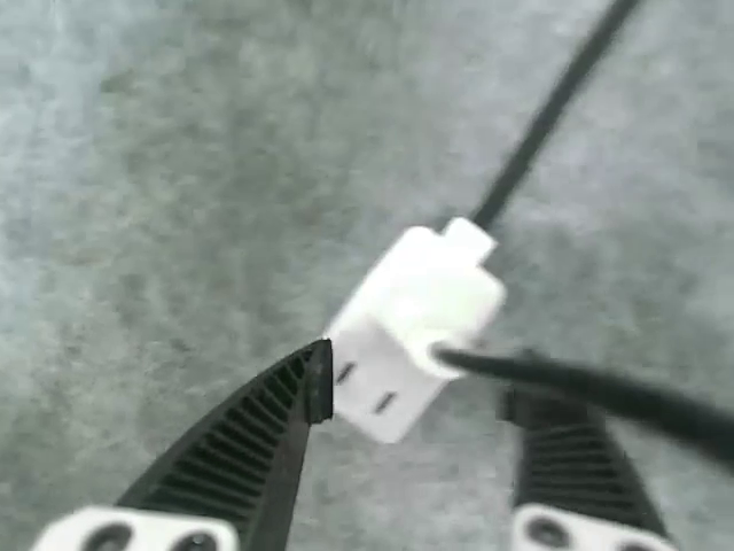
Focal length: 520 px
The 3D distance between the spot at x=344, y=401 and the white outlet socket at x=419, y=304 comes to 0.04 m.
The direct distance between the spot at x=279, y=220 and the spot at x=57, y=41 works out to 0.08 m.
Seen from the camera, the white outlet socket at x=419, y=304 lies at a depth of 0.14 m.
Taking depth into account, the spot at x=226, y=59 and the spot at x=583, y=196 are 0.10 m apart.
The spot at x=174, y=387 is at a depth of 0.16 m.
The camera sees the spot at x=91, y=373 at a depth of 0.16 m.
